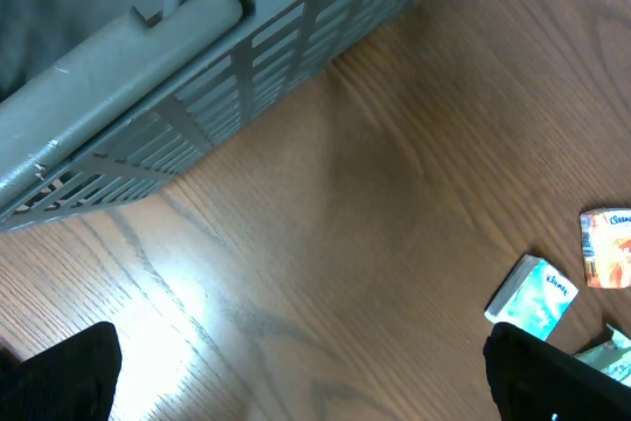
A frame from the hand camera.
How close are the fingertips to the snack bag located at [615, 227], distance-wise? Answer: 39.4 centimeters.
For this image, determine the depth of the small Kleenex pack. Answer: 34.7 centimeters.
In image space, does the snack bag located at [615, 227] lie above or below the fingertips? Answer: Above.
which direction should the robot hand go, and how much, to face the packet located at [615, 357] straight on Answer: 29.9 centimeters to the right, 20.9 centimeters down.
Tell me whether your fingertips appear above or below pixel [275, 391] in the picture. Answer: Above.
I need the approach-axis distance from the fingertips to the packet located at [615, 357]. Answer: 18.9 centimeters.
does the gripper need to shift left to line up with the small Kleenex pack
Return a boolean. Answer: False
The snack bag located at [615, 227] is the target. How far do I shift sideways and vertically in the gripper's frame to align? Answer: 29.7 centimeters to the right, 9.7 centimeters down.
